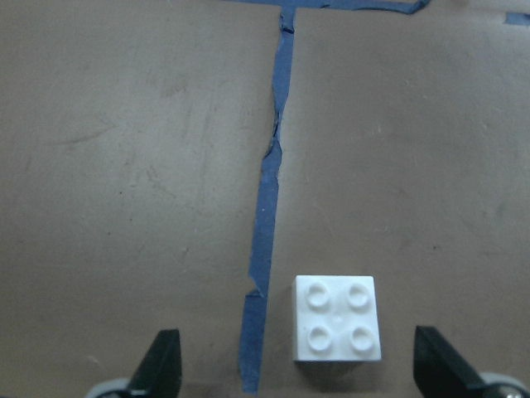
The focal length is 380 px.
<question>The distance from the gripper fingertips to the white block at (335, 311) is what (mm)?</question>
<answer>24</answer>
